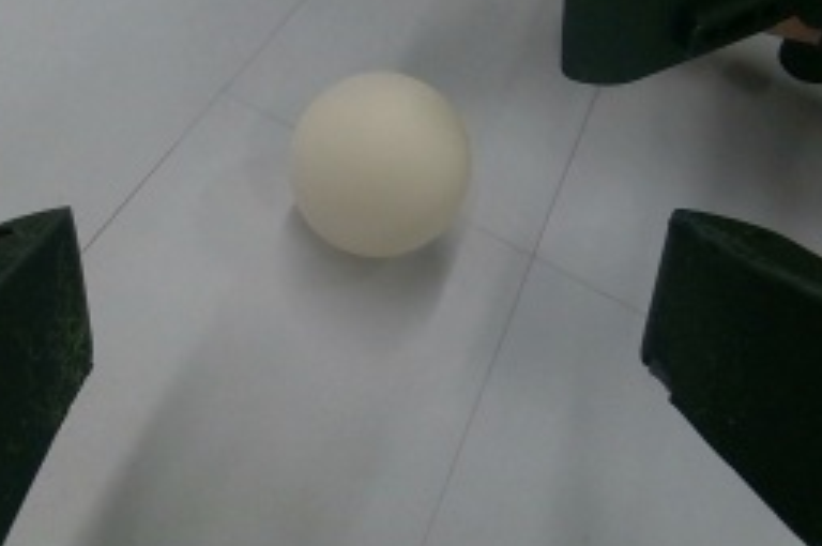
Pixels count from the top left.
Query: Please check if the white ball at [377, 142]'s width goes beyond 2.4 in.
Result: no
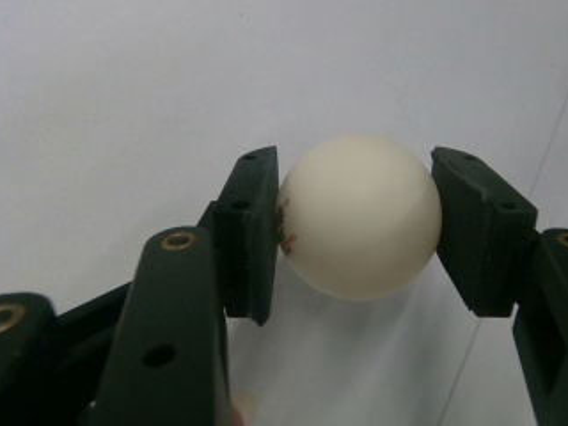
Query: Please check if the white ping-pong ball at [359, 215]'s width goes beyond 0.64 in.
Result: yes
